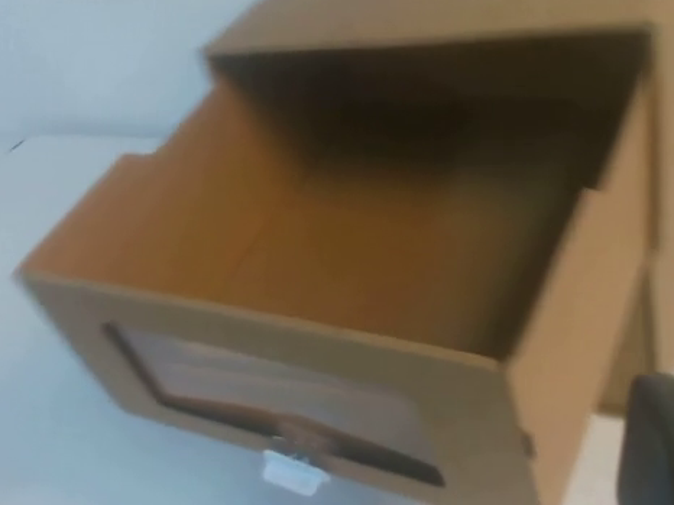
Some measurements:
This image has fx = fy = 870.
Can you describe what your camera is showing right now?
A tan, box-like compartment is pulled or tilted open toward me, and its inside looks empty and gets darker toward the back. Its front has a long see-through panel with a small pale tab beneath it. The background is pale blue-white, and a dark object pokes in at the lower right edge.

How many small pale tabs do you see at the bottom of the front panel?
One

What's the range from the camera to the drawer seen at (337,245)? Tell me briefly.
Roughly 585 mm from the viewpoint.

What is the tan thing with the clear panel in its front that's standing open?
An open drawer or bin

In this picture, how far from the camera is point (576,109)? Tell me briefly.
Looks like 604 mm.

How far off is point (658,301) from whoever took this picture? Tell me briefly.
Depth: 541 mm.

